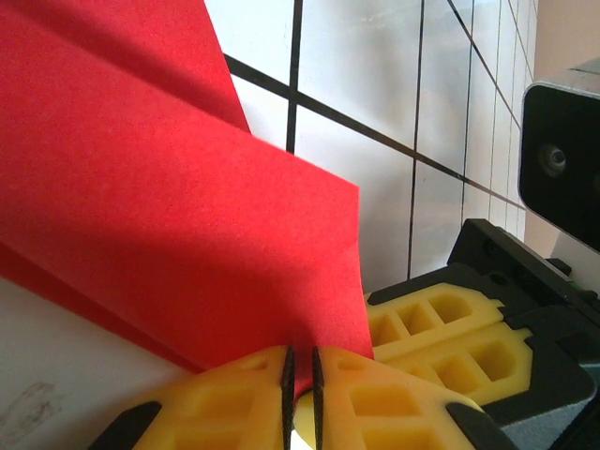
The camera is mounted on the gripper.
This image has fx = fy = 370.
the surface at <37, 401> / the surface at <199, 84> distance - 0.064 m.
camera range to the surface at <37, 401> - 0.060 m.
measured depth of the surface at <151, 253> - 0.067 m.
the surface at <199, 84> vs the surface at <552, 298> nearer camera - The surface at <199, 84>.
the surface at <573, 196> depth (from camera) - 0.097 m.
